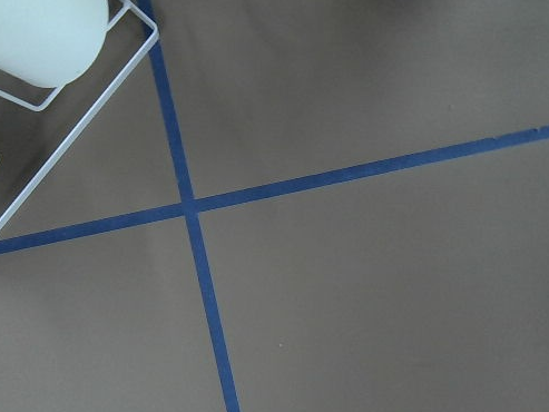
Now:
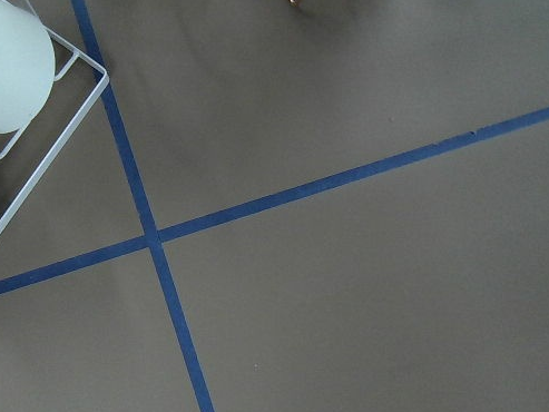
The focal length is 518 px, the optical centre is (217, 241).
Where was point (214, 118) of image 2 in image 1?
[264, 87]
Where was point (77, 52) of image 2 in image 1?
[128, 4]
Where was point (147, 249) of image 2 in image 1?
[182, 218]
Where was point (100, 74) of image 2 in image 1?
[150, 29]
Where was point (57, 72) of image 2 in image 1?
[107, 25]
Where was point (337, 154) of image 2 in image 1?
[389, 137]
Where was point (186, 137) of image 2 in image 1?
[233, 105]
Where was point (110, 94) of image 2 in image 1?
[159, 51]
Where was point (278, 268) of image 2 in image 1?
[314, 250]
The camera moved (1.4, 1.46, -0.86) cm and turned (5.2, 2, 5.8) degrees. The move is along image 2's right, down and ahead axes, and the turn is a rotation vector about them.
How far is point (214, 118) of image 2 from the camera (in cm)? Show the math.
In image 1: (264, 87)
Lens distortion: small
Without the rotation = (264, 87) rotated by (-5.2, -2, -5.8) degrees = (232, 134)
Disparity in x = 232 − 214 = 18 px
Pixels from centre = 232 − 217 = 15 px
Depth = (focal length × move right − pixels from centre × move ahead) / disparity = (518 × 1.4 − 15 × (-0.86)) / 18 = (725.2 − (-12.9)) / 18 = 738.1 / 18 = 41.0 cm
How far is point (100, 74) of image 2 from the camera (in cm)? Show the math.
In image 1: (150, 29)
Lens distortion: small
Without the rotation = (150, 29) rotated by (-5.2, -2, -5.8) degrees = (116, 89)
Disparity in x = 116 − 100 = 16 px
Pixels from centre = 116 − 217 = -101 px
Depth = (focal length × move right − pixels from centre × move ahead) / disparity = (518 × 1.4 − (-101) × (-0.86)) / 16 = (725.2 − 86.86) / 16 = 638.34 / 16 = 39.9 cm
